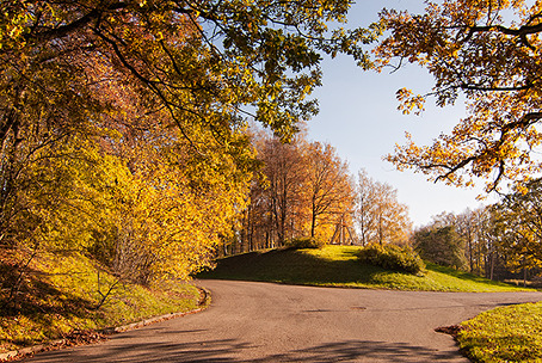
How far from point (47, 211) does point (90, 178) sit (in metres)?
1.04

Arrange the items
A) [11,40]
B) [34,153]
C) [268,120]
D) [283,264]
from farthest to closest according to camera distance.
[283,264] → [34,153] → [268,120] → [11,40]

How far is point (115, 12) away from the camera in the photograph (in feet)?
22.6

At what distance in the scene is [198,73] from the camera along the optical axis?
7.33 m

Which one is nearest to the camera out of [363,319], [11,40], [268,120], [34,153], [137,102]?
[11,40]

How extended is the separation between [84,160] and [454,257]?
4429cm

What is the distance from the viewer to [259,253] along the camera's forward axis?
32979 mm

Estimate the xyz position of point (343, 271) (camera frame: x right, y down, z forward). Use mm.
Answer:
(4865, 5986, 23532)

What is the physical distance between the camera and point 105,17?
268 inches

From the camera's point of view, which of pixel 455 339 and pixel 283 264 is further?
pixel 283 264

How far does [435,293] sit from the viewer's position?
59.5 feet

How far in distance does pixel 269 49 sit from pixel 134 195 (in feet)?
22.0

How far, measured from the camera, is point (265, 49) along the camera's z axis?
558 centimetres

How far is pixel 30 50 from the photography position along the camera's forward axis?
21.7 feet

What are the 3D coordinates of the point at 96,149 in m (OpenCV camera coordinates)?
(-3.92, -0.70, 8.63)

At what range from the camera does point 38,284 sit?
899cm

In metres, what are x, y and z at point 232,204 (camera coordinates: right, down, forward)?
(-1.41, 0.91, 14.02)

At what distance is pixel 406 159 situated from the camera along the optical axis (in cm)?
988

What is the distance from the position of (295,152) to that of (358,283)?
691 inches

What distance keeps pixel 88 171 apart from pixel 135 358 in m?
4.12

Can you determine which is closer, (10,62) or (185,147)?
(10,62)

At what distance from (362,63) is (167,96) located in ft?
14.4
